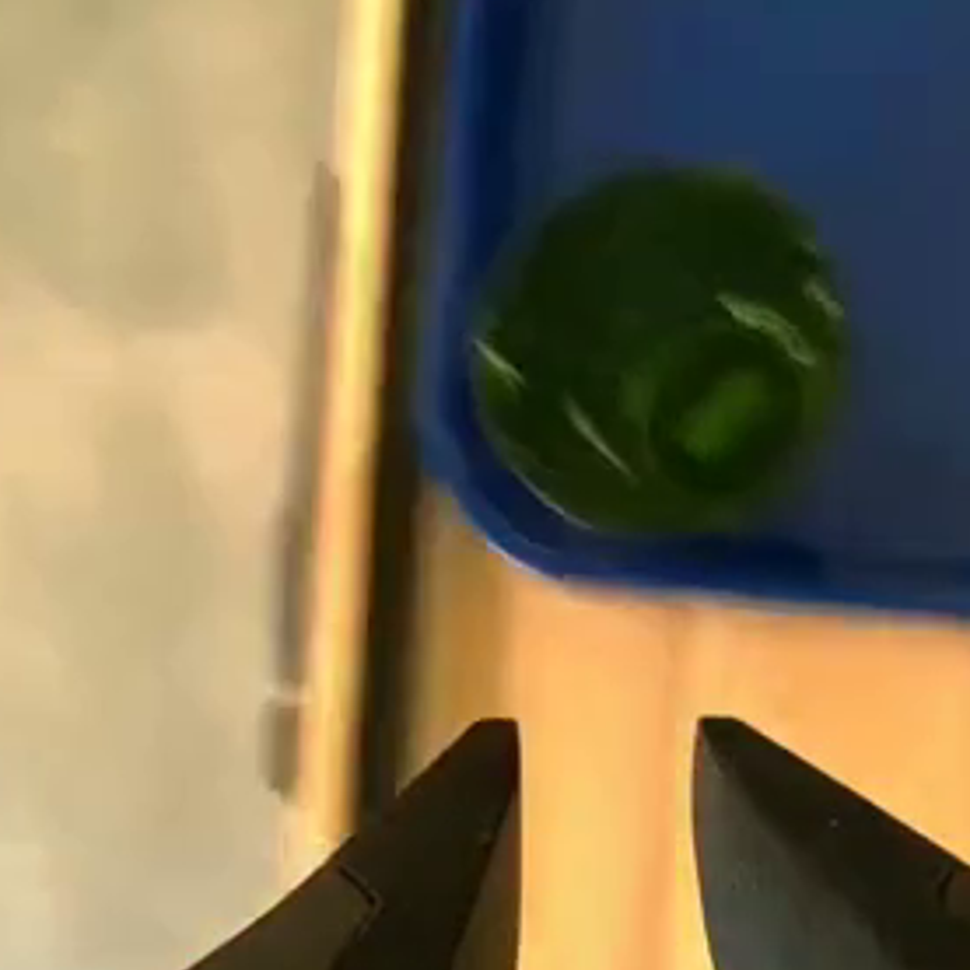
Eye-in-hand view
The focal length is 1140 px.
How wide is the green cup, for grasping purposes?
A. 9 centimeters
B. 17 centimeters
A
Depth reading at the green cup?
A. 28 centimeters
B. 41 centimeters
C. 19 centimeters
A
